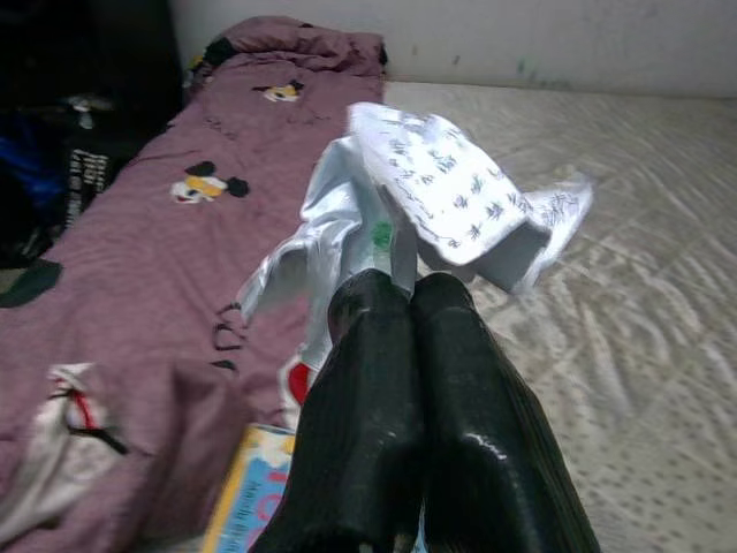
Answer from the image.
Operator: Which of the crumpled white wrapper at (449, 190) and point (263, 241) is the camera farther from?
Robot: Point (263, 241).
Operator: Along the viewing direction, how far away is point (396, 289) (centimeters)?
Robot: 9.8 centimeters.
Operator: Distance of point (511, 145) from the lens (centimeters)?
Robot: 100.4 centimeters.
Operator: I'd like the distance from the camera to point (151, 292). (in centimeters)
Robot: 56.3 centimeters.
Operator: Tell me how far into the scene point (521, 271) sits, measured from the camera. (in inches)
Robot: 4.1 inches.
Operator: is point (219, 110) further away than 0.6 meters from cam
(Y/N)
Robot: Y.
